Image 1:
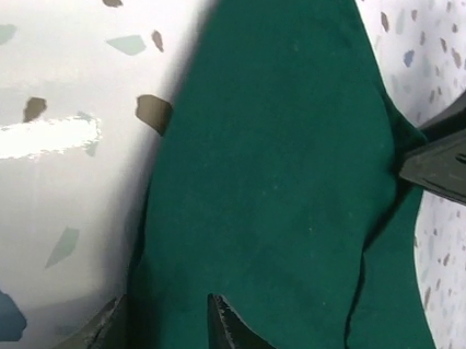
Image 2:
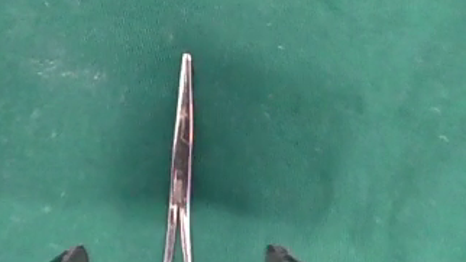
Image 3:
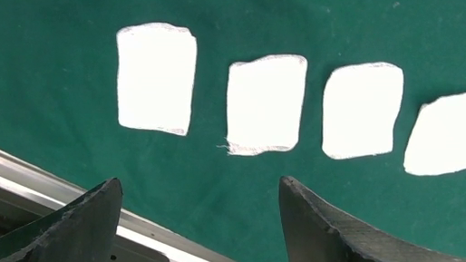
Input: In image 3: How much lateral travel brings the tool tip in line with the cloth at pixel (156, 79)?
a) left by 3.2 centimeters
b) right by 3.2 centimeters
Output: a) left by 3.2 centimeters
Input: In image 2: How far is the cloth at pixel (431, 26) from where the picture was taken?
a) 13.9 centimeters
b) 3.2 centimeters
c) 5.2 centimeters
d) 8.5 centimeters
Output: a) 13.9 centimeters
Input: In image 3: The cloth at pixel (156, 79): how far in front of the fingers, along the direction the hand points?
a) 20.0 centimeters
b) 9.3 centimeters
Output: b) 9.3 centimeters
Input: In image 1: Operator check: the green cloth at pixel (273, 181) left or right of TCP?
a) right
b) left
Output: a) right
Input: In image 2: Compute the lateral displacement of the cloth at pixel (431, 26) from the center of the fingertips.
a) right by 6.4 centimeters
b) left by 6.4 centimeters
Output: a) right by 6.4 centimeters
